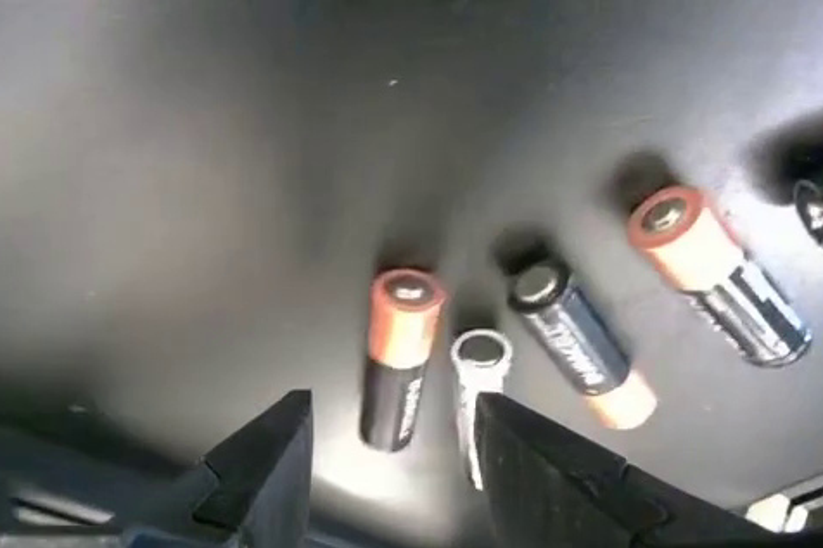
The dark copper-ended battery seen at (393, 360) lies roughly 0.020 m from the fingertips.
